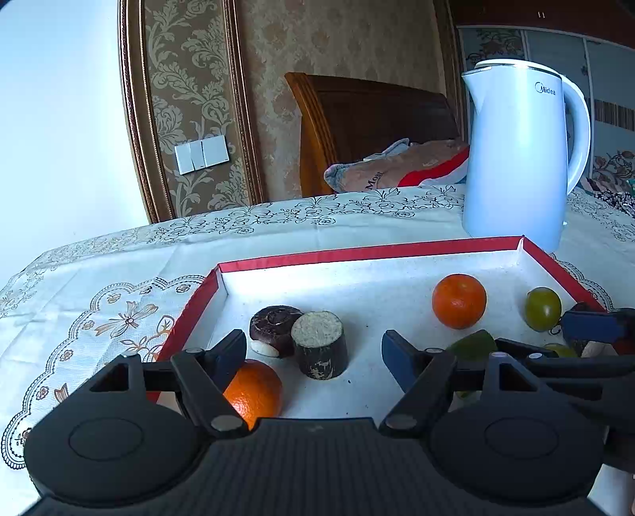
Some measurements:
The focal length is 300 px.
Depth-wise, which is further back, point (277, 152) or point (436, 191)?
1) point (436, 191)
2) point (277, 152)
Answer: 2
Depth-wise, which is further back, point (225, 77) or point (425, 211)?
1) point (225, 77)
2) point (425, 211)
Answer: 1
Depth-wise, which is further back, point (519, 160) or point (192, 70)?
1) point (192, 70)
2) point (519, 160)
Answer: 1
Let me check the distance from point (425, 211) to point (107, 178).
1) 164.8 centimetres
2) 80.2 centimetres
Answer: 2
